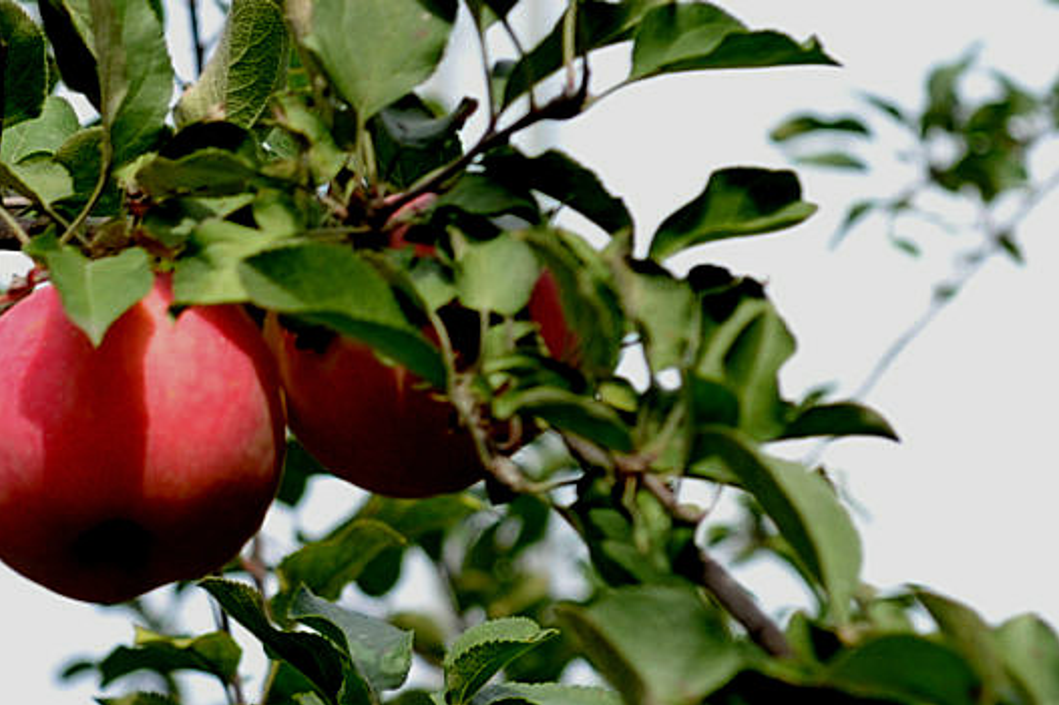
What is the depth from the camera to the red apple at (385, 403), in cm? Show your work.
Opposite edges: (286, 405), (574, 358)
True size parallel to the image plane ≈ 6.8 cm
Size in the image = √((574 − 286)² + (405 − 358)²) = 292 px
Focal length ≈ 4140 px
Distance from the camera = focal length × true size / size in the image = 4140 × 6.8 / 292 = 96.4 cm
